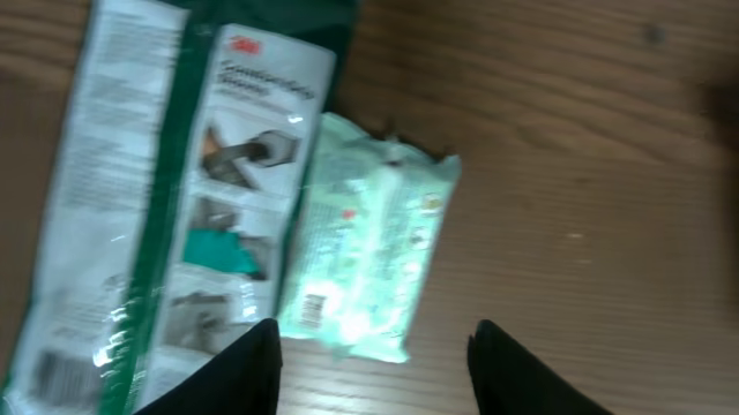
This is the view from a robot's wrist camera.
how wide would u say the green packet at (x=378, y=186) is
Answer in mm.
About 74 millimeters.
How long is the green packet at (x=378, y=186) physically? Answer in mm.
close to 124 millimeters
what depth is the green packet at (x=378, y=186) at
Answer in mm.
That's 202 millimeters.
